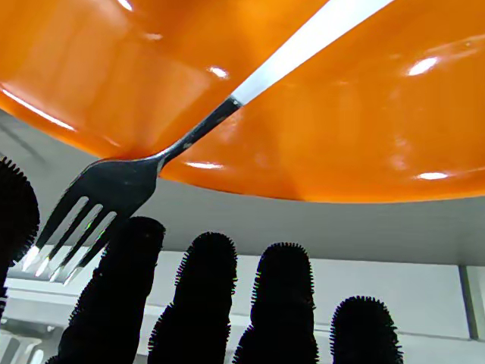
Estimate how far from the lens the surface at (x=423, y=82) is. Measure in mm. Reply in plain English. In this image, the depth of the surface at (x=423, y=82) is roughly 120 millimetres.
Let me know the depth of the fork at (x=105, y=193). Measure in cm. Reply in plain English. From the lens, the fork at (x=105, y=193) is about 12.8 centimetres away.
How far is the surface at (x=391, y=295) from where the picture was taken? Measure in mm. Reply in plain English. The surface at (x=391, y=295) appears at a camera distance of 355 millimetres.
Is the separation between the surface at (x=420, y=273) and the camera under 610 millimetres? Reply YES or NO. YES.
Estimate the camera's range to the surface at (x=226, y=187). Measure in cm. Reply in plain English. The distance between the lens and the surface at (x=226, y=187) is 13.2 centimetres.
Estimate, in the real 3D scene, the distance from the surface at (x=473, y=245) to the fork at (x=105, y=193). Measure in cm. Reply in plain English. The surface at (x=473, y=245) and the fork at (x=105, y=193) are 27.4 centimetres apart.
